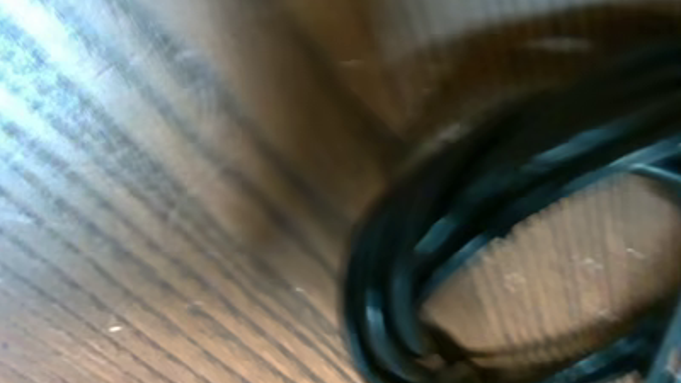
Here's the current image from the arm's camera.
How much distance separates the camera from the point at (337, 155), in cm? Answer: 10.9
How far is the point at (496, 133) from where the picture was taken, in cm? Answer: 10.2
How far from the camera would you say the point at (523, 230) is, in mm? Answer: 124
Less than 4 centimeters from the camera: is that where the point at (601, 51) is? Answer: no
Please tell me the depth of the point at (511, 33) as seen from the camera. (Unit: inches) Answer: 3.8
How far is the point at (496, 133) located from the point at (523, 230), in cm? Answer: 3.2
